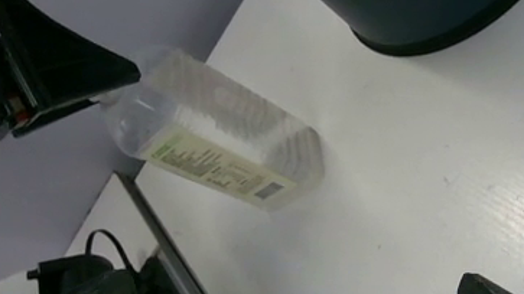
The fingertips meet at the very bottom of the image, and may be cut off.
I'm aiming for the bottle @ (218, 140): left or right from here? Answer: Left.
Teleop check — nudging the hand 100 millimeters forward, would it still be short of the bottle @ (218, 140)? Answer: Yes.
